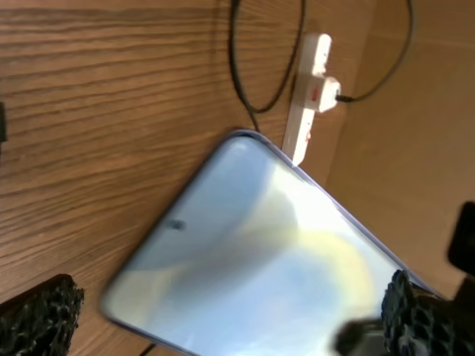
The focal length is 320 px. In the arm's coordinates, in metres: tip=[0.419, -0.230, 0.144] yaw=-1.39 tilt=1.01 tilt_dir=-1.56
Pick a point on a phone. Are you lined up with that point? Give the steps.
Phone: pixel (257, 267)
Spot straight below the gripper: (196, 271)
Offset right in the picture ≈ 0.017 m
Offset up in the picture ≈ -0.004 m
Picture right, in the arm's axes = (cos(yaw), sin(yaw)) = (cos(-1.39), sin(-1.39)) = (0.180, -0.984)
Picture up, in the arm's axes = (-sin(yaw), cos(yaw)) = (0.984, 0.180)
Move = offset right × picture right + offset up × picture up = 0.017 × (0.180, -0.984) + (-0.004) × (0.984, 0.180) = (-0.001, -0.017) m
Target = tip + move = (0.419, -0.230) + (-0.001, -0.017) = (0.418, -0.247) m
Length of the move = √((-0.001)² + (-0.017)²) = 0.017 m
Lined up (within 0.02 m)? 0.017 < 0.02, so yes
